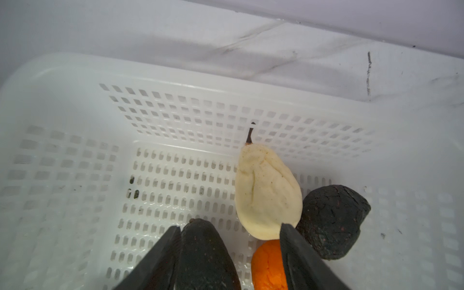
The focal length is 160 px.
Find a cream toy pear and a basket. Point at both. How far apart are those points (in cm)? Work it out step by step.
Cream toy pear: pixel (268, 191), depth ≈ 14.0 cm
Basket: pixel (123, 138), depth ≈ 20.2 cm
Gap across the image ≈ 17.0 cm
Depth gap = 20.2 - 14.0 = 6.2 cm
Total distance = √(gap across the image² + depth gap²) = √(17.0² + 6.2²) = 18.1 cm
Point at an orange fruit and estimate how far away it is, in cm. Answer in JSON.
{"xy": [268, 273], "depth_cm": 14.8}
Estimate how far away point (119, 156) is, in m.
0.204
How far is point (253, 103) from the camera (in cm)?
12.7
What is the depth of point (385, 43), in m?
0.261
